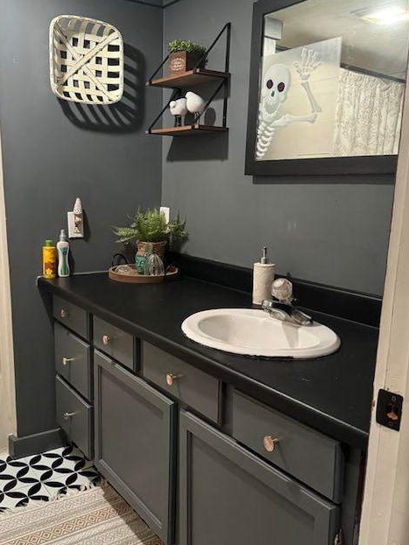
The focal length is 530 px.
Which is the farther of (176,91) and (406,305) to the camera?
(176,91)

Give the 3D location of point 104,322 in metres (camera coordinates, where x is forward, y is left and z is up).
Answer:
(1.90, 0.36, -0.18)

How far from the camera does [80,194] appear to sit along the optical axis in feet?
7.86

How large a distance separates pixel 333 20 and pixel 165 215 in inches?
46.0

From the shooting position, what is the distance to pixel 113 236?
252 centimetres

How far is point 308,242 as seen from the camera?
185cm

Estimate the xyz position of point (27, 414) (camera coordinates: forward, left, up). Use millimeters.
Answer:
(2389, 822, -661)

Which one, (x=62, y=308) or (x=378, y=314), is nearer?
(x=378, y=314)

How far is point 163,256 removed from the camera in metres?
2.41

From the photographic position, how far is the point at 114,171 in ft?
8.11

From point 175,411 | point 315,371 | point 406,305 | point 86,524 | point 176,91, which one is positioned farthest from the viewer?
point 176,91

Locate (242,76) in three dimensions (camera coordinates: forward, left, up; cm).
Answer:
(206, -14, 75)

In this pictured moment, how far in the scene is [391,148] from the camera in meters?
1.56

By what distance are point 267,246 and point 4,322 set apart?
1.21 m

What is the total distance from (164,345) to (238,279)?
0.68 meters

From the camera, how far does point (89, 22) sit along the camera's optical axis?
7.46 feet

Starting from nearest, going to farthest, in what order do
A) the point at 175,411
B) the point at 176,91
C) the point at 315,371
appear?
the point at 315,371, the point at 175,411, the point at 176,91

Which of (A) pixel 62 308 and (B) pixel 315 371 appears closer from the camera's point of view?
(B) pixel 315 371

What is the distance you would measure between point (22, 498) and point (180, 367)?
1119mm

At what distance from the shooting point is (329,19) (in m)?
1.70

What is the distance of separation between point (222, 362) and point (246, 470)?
0.27 m

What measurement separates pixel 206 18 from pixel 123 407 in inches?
63.1

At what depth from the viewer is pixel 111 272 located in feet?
7.70
